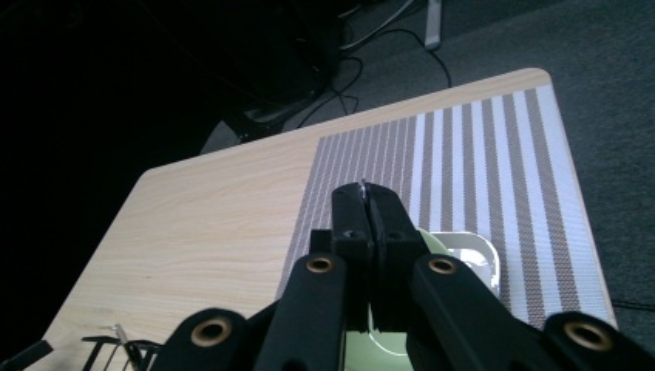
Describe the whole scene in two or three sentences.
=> A black gripper reaches over a light wooden table that is partly covered by a striped mat. Beneath the gripper are a pale green object and a shiny, light-coloured container, both partly hidden. Beyond the table there is a dark carpeted floor with some cables on it.
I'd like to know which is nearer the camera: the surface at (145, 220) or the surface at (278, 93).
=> the surface at (145, 220)
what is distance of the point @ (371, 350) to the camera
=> 28.2 cm
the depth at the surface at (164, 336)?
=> 44.1 cm
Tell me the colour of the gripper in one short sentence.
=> The gripper is black.
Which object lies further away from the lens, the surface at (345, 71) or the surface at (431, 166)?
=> the surface at (345, 71)
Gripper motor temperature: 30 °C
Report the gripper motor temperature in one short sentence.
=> The gripper motor temperature is 30 °C.
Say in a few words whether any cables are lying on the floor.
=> Yes, there are cables.
